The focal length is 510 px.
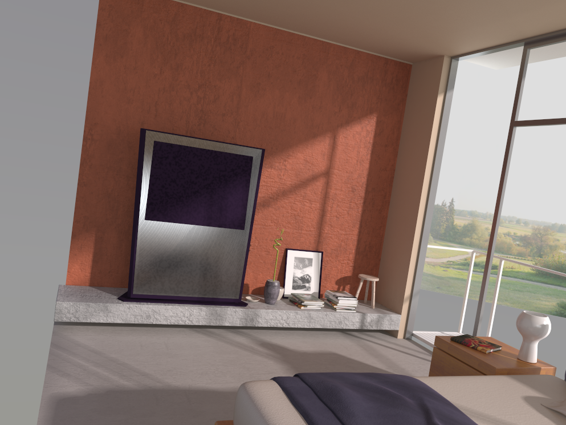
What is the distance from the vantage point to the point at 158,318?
4.66 meters

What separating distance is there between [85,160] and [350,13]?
111 inches

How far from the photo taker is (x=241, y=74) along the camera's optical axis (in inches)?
207

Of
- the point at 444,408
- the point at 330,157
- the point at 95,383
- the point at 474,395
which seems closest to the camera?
the point at 444,408

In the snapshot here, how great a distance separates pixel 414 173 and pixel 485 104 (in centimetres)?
1730

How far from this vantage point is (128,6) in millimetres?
4793

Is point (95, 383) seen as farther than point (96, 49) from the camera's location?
No

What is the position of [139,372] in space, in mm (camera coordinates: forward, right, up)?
(3797, -1078, -1198)

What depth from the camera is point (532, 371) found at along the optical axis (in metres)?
3.45

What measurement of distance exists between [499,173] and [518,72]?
4.17 m

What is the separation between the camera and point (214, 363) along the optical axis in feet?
13.7

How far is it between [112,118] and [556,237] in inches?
791

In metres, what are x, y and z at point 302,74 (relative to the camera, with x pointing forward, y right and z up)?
(5.51, 0.22, 1.50)

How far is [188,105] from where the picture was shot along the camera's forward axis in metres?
5.11

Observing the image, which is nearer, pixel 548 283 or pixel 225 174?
pixel 225 174

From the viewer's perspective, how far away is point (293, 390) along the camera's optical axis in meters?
2.47

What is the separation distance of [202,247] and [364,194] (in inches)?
84.1

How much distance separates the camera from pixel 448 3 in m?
4.02

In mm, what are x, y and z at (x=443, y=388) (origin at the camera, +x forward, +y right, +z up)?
(2820, 900, -982)

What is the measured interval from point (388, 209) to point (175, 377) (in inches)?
132

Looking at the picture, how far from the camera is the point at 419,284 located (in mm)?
5668

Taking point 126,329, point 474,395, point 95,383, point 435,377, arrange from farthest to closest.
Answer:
point 126,329 > point 95,383 > point 435,377 > point 474,395

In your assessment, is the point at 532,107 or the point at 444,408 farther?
the point at 532,107
